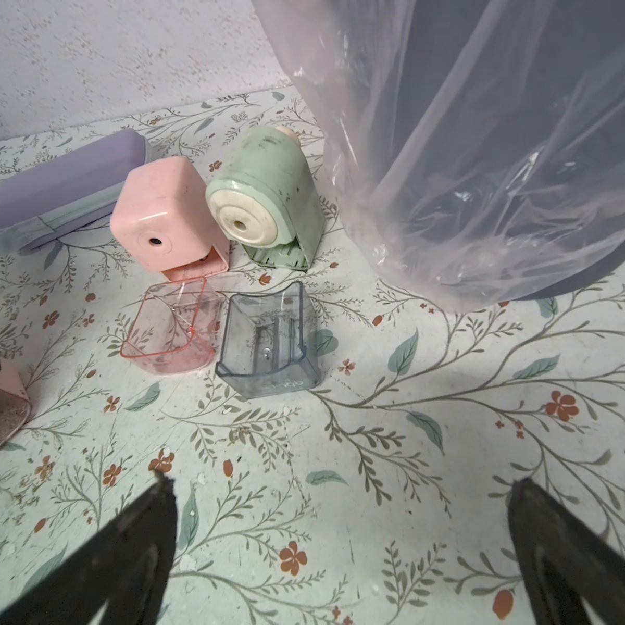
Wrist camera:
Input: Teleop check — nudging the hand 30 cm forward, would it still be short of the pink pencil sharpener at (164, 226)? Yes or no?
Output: no
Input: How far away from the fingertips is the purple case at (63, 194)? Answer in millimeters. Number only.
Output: 426
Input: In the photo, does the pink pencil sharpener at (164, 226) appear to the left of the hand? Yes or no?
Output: yes
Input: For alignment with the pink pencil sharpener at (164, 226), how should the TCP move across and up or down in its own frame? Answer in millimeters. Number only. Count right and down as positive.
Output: (-129, -25)
